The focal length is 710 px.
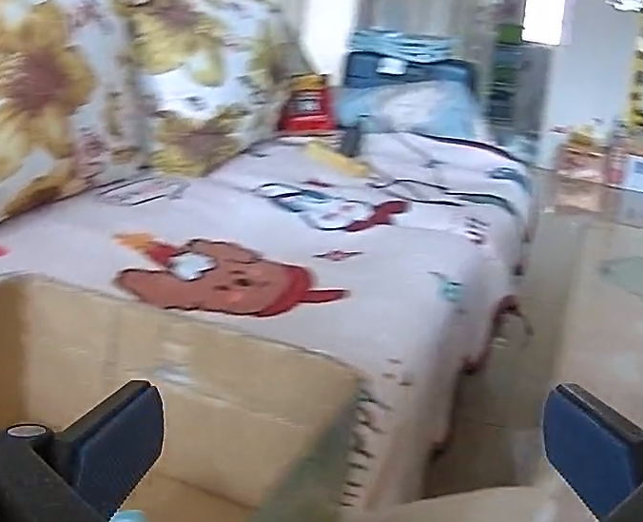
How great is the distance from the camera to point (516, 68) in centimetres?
428.1

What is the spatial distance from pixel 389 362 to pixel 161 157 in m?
0.698

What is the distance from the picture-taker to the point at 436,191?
1.460 meters

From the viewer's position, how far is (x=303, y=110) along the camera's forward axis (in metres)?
1.773

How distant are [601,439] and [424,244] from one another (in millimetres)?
1029

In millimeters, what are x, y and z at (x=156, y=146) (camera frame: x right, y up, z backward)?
(-295, 202, -1251)

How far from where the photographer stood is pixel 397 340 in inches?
31.38

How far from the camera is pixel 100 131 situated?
983mm

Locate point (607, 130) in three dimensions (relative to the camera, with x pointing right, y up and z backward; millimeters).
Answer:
(1568, 719, -3702)

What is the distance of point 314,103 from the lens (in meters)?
1.796

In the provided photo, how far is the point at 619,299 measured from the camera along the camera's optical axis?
2.463ft

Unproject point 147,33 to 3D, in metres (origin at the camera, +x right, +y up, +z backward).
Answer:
(-0.301, 0.388, -1.170)

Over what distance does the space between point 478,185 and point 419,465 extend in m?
0.982

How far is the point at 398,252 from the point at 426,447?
1.403 feet

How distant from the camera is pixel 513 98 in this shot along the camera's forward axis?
14.282 ft

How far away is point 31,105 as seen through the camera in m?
0.857
